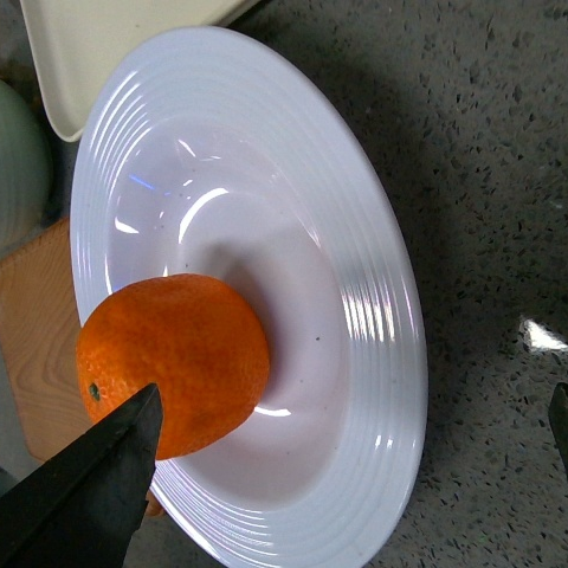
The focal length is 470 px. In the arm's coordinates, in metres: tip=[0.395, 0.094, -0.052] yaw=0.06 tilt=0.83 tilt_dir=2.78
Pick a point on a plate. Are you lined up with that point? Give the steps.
Plate: pixel (383, 297)
Spot straight below the gripper: (422, 360)
Offset right in the image ≈ -0.013 m
Offset up in the image ≈ 0.015 m
Image right, in the arm's axes = (cos(yaw), sin(yaw)) = (cos(0.06), sin(0.06)) = (0.998, 0.060)
Image up, in the arm's axes = (-sin(yaw), cos(yaw)) = (-0.060, 0.998)
Move = offset right × image right + offset up × image up = -0.013 × (0.998, 0.060) + 0.015 × (-0.060, 0.998) = (-0.014, 0.014) m
Goal = tip + move = (0.395, 0.094) + (-0.014, 0.014) = (0.381, 0.108) m
Distance to move = √((-0.014)² + 0.014²) = 0.01980 m
Lined up (within 0.02 m)? 0.01980 < 0.02, so yes
